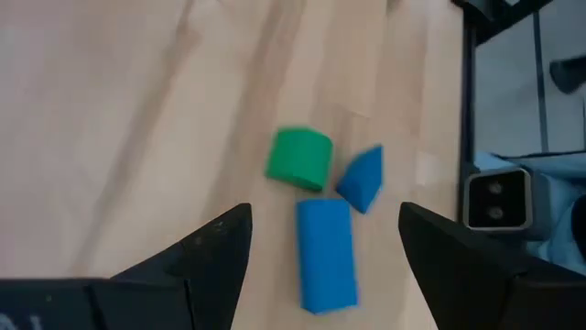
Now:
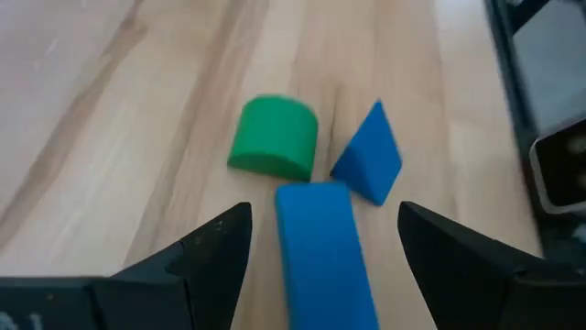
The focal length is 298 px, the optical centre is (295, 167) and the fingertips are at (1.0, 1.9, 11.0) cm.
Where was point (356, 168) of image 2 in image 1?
[355, 189]
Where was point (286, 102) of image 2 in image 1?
[312, 134]
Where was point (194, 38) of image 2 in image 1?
[237, 55]
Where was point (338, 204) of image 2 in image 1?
[340, 215]
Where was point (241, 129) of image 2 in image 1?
[276, 151]
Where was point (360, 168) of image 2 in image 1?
[357, 189]
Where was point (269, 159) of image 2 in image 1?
[296, 178]
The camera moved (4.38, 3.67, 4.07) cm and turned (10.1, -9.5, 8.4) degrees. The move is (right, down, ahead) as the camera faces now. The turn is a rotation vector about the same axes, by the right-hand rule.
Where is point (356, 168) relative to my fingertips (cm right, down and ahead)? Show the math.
Match in image 1: (355, 189)
Lens distortion: small
Without the rotation = (355, 189) rotated by (-10.1, 9.5, -8.4) degrees = (418, 232)
Disparity in y = 232 - 168 = 64 px
Pixels from centre = 232 - 167 = 65 px
Depth = (focal length * move down - pixels from centre * move ahead) / disparity = (298 * 3.67 - 65 * 4.07) / 64 = (1093.66 - 264.55) / 64 = 829.11 / 64 = 13.0 cm
Right of the camera = (x - centre x) * depth / focal length = (356 - 295) * 13.0 / 298 = 2.7 cm
Down from the camera = (y - centre y) * depth / focal length = (168 - 167) * 13.0 / 298 = 0.0 cm
From the fingertips = (right, down, depth) - fingertips = (2.7, 0.0, 13.0) - (1.0, 1.9, 11.0) = (1.7, -1.9, 2.0) cm
Is that point where the fingertips would close? no
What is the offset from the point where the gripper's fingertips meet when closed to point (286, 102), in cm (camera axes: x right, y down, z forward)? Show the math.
Match in image 1: (312, 134)
Lens distortion: small
Without the rotation = (312, 134) rotated by (-10.1, 9.5, -8.4) degrees = (361, 181)
Disparity in y = 181 - 102 = 79 px
Pixels from centre = 181 - 167 = 14 px
Depth = (focal length * move down - pixels from centre * move ahead) / disparity = (298 * 3.67 - 14 * 4.07) / 79 = (1093.66 - 56.98) / 79 = 1036.68 / 79 = 13.1 cm
Right of the camera = (x - centre x) * depth / focal length = (286 - 295) * 13.1 / 298 = -0.4 cm
Down from the camera = (y - centre y) * depth / focal length = (102 - 167) * 13.1 / 298 = -2.9 cm
From the fingertips = (right, down, depth) - fingertips = (-0.4, -2.9, 13.1) - (1.0, 1.9, 11.0) = (-1.4, -4.8, 2.1) cm
Is that point where the fingertips would close? no
